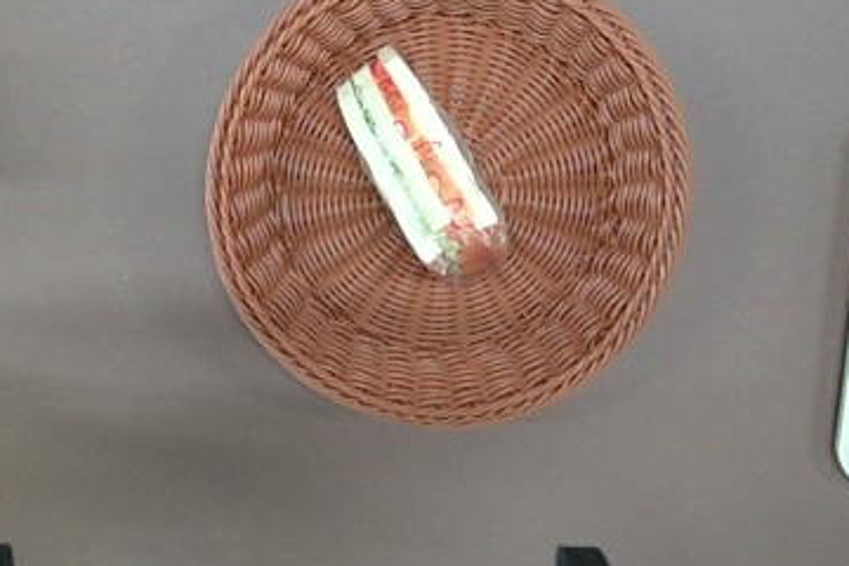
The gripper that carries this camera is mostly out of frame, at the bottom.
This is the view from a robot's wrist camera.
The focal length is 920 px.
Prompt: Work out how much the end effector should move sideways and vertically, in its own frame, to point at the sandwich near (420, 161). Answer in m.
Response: 0.048 m right; 0.052 m up

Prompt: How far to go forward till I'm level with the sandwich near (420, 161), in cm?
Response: about 35.9 cm

